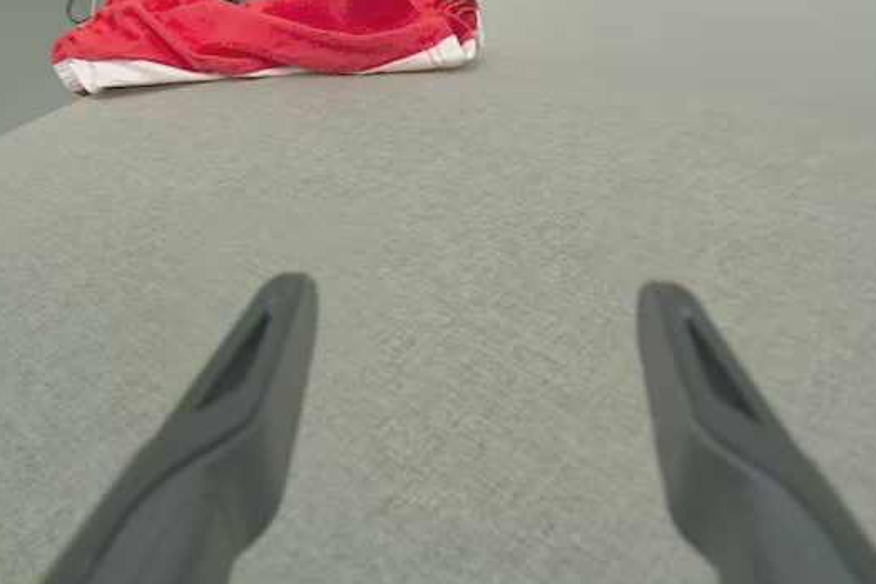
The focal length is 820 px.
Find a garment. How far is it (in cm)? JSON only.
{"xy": [268, 27], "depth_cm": 45.2}
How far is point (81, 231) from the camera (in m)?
0.34
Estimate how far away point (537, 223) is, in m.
0.29
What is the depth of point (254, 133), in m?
0.40
